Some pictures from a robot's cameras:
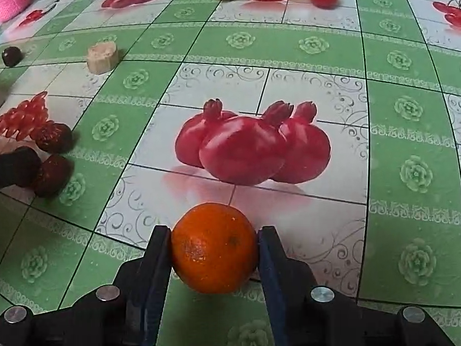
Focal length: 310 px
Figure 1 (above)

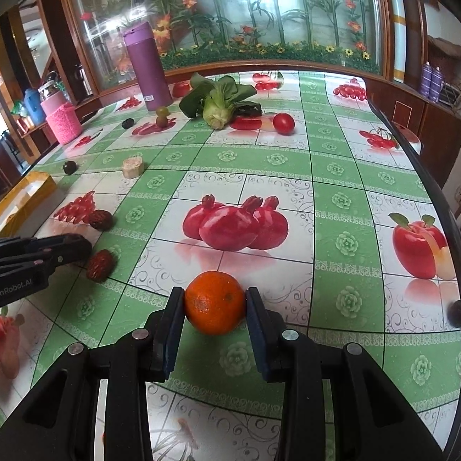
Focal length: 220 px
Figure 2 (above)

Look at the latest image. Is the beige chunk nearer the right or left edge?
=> left
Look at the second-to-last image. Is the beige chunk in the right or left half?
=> left
